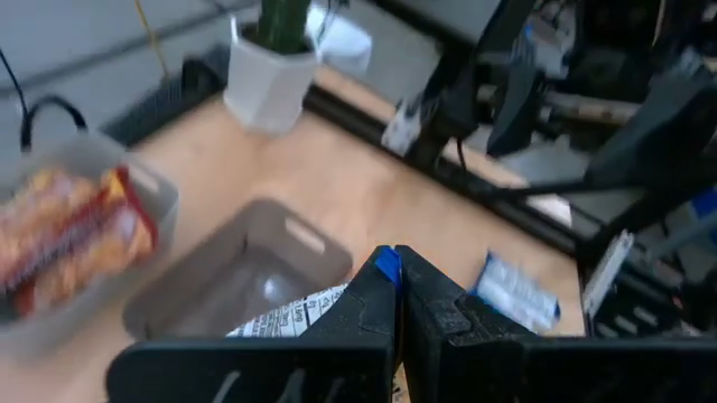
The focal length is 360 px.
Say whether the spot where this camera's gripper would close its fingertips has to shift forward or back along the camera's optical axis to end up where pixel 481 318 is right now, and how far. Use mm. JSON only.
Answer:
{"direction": "back", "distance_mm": 45}

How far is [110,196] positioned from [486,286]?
48.1 centimetres

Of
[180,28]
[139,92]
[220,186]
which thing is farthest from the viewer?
[180,28]

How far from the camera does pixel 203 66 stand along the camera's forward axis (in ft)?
1.976

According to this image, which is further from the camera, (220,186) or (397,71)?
(397,71)

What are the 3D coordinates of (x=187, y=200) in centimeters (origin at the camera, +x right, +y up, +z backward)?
(-22.6, 0.6, -46.9)

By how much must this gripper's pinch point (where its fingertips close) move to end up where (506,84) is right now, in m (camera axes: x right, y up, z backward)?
(0.089, 0.102, -0.138)

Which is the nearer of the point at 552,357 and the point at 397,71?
the point at 552,357

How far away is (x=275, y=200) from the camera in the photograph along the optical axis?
16.46 inches

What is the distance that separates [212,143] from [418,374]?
1.770 ft

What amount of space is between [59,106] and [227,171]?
1294 mm

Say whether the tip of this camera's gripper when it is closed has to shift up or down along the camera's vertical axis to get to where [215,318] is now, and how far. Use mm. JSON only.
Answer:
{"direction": "down", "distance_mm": 103}

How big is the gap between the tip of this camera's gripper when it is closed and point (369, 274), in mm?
26

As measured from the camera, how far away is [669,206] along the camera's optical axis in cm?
56.6

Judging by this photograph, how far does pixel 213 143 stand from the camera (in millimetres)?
547

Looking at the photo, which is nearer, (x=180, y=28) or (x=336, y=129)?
(x=336, y=129)

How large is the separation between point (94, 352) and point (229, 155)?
0.997ft

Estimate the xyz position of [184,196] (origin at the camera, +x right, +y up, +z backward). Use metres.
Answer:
(-0.231, 0.012, -0.471)

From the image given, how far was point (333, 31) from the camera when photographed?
141.9cm

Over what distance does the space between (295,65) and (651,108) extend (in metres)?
0.430

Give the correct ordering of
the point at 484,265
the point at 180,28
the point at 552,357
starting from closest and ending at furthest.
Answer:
the point at 552,357 < the point at 484,265 < the point at 180,28

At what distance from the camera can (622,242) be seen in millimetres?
622

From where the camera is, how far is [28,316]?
0.302 meters

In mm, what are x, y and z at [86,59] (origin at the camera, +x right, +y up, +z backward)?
(-1356, 718, -1771)

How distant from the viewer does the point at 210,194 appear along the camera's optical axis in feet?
1.602

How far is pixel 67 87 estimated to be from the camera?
1619 millimetres

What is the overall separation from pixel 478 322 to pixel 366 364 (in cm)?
3.6
